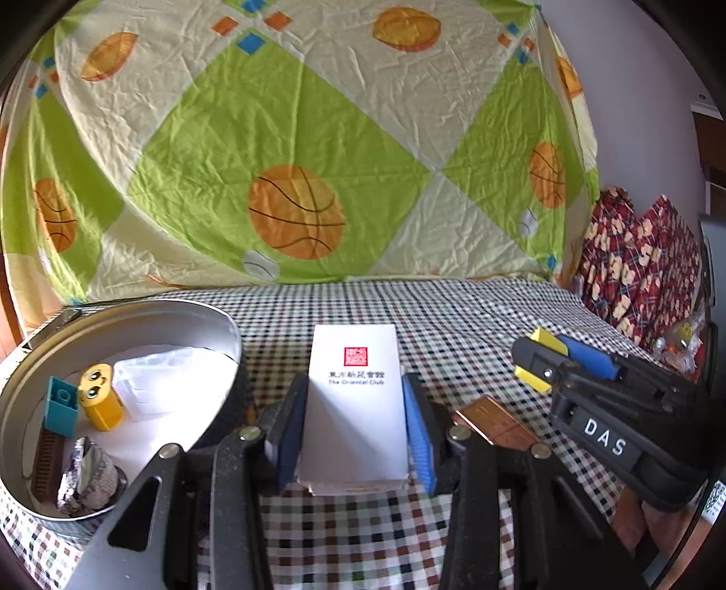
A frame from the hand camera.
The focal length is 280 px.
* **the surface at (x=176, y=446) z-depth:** 6.3 centimeters
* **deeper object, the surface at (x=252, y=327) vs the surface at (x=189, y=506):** The surface at (x=252, y=327)
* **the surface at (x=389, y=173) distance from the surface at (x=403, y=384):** 40.1 centimeters
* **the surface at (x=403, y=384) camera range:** 11.3 centimeters
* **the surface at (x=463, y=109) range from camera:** 38.5 centimeters
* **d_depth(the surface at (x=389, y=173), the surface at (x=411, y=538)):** 29.6 centimeters
